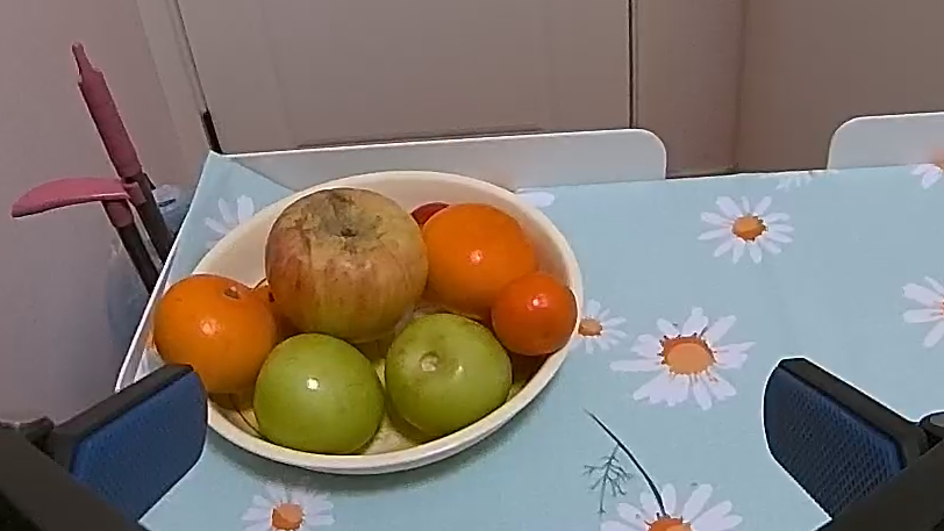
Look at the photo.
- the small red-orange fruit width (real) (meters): 0.04
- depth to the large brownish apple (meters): 0.36
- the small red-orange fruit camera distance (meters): 0.36
